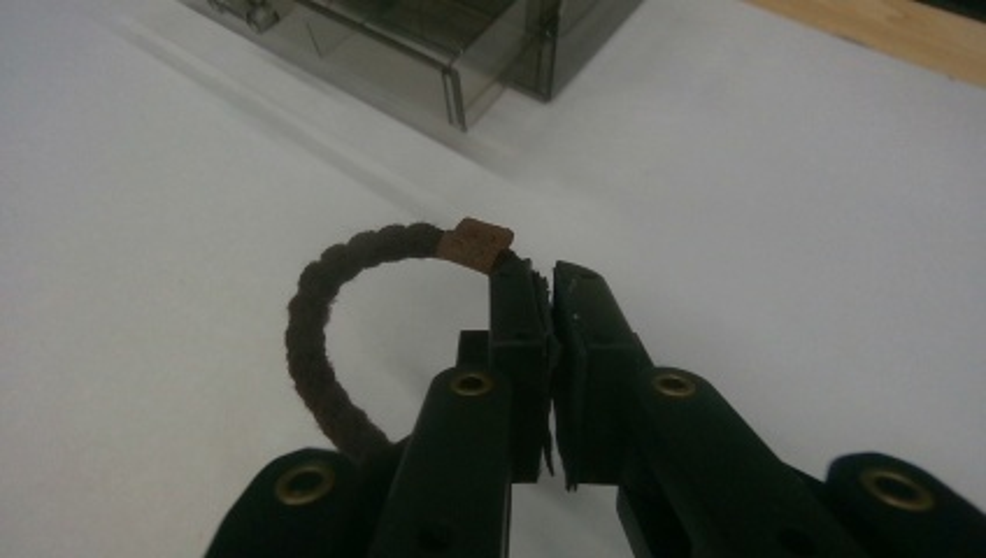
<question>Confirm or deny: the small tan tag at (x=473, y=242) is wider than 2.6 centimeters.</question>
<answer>No</answer>
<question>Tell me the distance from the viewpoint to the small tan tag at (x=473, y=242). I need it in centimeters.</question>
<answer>9.9</answer>
